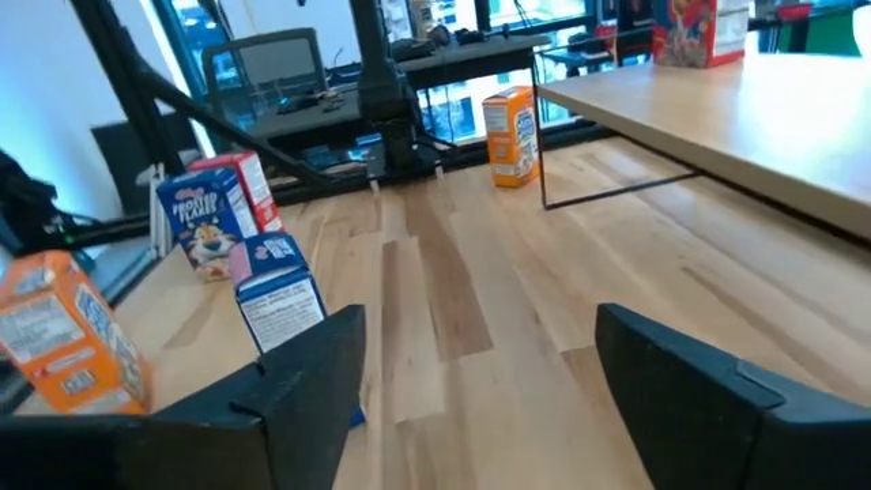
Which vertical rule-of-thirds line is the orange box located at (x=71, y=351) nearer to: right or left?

left

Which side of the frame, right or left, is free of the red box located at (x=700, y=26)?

left

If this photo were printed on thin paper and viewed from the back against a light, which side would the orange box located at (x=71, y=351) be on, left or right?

right

